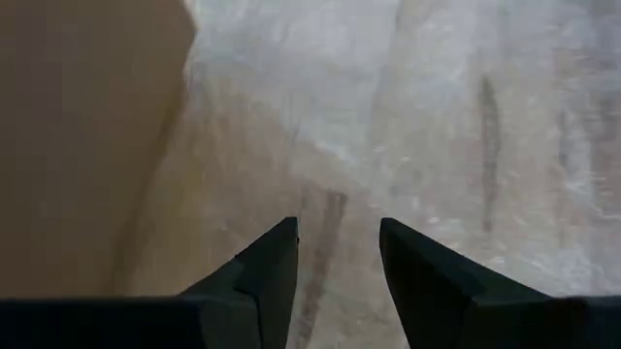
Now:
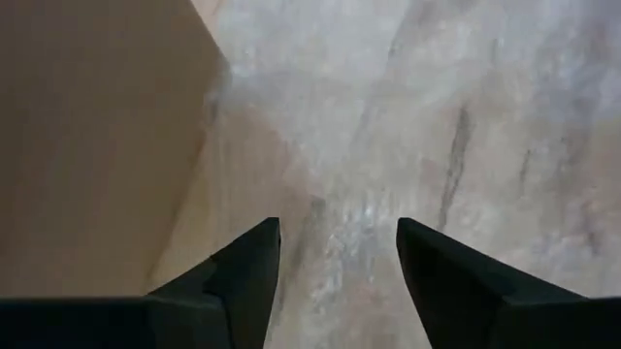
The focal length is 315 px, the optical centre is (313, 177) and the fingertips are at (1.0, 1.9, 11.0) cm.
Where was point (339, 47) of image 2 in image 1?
[337, 24]
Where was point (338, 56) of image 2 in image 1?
[337, 34]
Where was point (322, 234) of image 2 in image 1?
[347, 229]
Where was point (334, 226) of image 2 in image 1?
[360, 219]
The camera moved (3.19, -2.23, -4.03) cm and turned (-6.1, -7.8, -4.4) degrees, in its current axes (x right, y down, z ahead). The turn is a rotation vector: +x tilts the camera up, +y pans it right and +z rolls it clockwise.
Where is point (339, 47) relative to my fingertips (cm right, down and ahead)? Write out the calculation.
Match in image 1: (337, 24)
Lens distortion: small
Corrected for the turn = (337, 24) rotated by (6.1, 7.8, 4.4) degrees = (398, -20)
Shift in y = -20 - 47 = -67 px
Pixels from centre = -20 - 177 = -197 px
Depth = (focal length · move down - pixels from centre · move ahead) / shift = (315 · (-2.23) - (-197) · (-4.03)) / (-67) = (-702.45 - 793.91) / (-67) = -1496.36 / (-67) = 22.3 cm
Right of the camera = (x - centre x) · depth / focal length = (339 - 313) · 22.3 / 315 = 1.8 cm
Down from the camera = (y - centre y) · depth / focal length = (47 - 177) · 22.3 / 315 = -9.2 cm
Offset = (right, down, depth) - fingertips = (1.8, -9.2, 22.3) - (1.0, 1.9, 11.0) = (0.8, -11.1, 11.3) cm
Between the fingers? no
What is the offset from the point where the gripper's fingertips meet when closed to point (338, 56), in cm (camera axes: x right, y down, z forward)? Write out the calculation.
Match in image 1: (337, 34)
Lens distortion: small
Corrected for the turn = (337, 34) rotated by (6.1, 7.8, 4.4) degrees = (397, -8)
Shift in y = -8 - 56 = -64 px
Pixels from centre = -8 - 177 = -185 px
Depth = (focal length · move down - pixels from centre · move ahead) / shift = (315 · (-2.23) - (-185) · (-4.03)) / (-64) = (-702.45 - 745.55) / (-64) = -1448 / (-64) = 22.6 cm
Right of the camera = (x - centre x) · depth / focal length = (338 - 313) · 22.6 / 315 = 1.8 cm
Down from the camera = (y - centre y) · depth / focal length = (56 - 177) · 22.6 / 315 = -8.7 cm
Offset = (right, down, depth) - fingertips = (1.8, -8.7, 22.6) - (1.0, 1.9, 11.0) = (0.8, -10.6, 11.6) cm
Between the fingers? no
